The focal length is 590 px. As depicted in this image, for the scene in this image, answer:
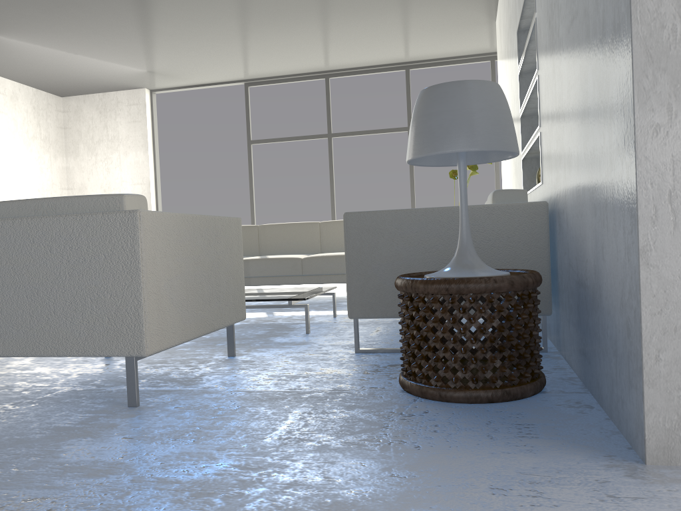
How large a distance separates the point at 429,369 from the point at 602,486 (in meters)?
0.68

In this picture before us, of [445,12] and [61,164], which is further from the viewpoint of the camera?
[61,164]

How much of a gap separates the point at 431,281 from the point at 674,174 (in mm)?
705

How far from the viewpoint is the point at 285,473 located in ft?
3.99

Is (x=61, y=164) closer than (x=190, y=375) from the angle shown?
No

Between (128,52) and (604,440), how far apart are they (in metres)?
6.01

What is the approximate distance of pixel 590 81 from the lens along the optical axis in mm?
1545

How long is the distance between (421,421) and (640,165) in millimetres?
800

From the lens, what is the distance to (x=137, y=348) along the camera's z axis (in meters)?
1.75

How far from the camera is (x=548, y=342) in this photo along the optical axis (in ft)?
8.29

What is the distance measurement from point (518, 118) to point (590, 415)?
2.56 m

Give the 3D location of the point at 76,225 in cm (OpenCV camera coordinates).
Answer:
(-80, -9, 178)

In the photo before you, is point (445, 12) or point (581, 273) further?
point (445, 12)

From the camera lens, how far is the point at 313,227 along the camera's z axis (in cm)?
514

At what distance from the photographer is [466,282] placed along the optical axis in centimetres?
164

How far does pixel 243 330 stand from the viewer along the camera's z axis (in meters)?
3.30

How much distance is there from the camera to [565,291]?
82.4 inches

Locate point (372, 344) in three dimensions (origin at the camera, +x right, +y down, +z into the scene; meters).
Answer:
(0.15, 0.40, 2.67)

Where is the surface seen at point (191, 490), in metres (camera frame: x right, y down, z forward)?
(-0.29, 0.46, 1.15)

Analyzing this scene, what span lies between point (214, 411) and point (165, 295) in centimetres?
41

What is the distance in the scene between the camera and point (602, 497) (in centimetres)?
104

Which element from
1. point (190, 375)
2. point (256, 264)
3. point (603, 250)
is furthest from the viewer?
point (256, 264)

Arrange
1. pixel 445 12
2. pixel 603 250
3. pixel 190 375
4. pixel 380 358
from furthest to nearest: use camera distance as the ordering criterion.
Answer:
pixel 445 12
pixel 380 358
pixel 190 375
pixel 603 250
